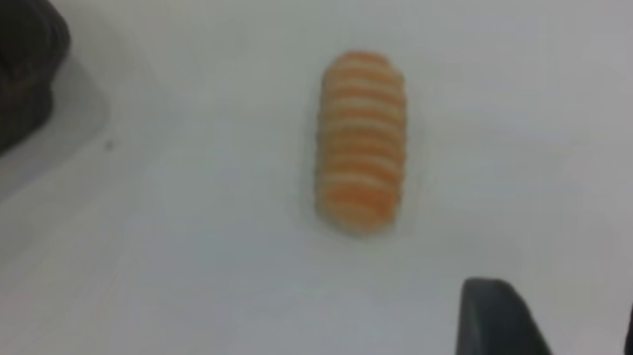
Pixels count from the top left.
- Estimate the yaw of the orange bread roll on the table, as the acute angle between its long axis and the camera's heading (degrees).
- 7°.
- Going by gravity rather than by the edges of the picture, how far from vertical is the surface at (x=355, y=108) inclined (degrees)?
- 85°.
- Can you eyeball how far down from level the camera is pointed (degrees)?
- 60°.
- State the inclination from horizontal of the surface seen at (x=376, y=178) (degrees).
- 18°.
